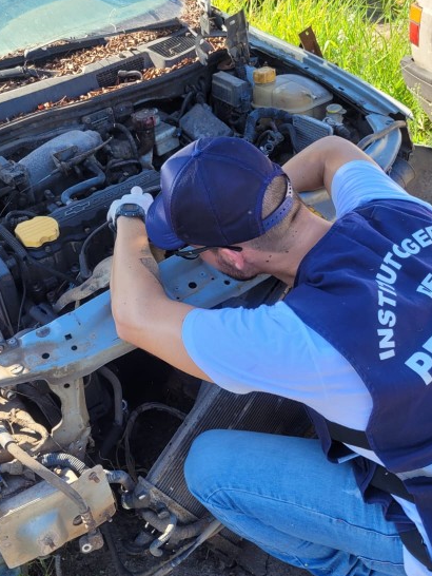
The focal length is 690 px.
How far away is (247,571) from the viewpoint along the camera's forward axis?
2.25 m

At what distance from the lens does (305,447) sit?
196 cm

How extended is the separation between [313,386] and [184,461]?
27.7 inches

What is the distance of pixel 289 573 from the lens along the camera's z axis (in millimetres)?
2272

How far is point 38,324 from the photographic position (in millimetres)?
1938

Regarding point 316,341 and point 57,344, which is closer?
point 316,341

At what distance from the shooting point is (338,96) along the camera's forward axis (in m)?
2.88

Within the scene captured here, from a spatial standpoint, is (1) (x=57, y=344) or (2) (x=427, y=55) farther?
(2) (x=427, y=55)

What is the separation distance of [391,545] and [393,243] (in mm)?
805

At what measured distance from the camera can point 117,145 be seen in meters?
2.53

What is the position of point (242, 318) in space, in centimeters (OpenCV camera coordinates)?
(6, 7, 157)

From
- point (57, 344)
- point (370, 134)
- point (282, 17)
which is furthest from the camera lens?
point (282, 17)

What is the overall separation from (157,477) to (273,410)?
45 centimetres

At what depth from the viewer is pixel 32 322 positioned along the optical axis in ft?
6.62

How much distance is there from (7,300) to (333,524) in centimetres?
111

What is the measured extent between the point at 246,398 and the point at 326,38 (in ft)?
11.4

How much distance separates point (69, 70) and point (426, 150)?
5.25 ft

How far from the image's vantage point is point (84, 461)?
6.62ft

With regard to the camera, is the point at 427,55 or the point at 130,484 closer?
the point at 130,484

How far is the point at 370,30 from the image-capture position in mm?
5104

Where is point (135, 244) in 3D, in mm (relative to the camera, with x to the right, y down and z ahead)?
(-215, -116, 1851)

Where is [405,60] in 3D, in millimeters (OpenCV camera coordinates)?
(1113, -1332, 4124)

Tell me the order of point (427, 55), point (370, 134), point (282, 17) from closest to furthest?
1. point (370, 134)
2. point (427, 55)
3. point (282, 17)
